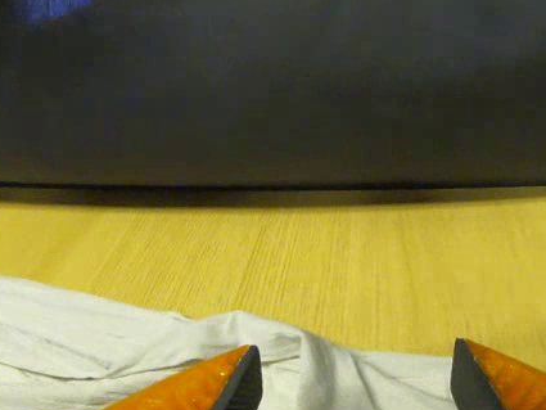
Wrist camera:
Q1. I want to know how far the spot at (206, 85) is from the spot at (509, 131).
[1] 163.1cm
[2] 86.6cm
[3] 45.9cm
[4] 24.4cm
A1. 4

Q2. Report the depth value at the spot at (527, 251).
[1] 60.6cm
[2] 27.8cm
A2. 2

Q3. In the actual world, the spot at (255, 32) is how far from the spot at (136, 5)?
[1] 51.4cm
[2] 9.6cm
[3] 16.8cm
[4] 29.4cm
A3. 2

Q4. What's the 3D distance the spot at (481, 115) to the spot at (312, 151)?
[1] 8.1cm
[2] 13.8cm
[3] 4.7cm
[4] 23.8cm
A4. 2

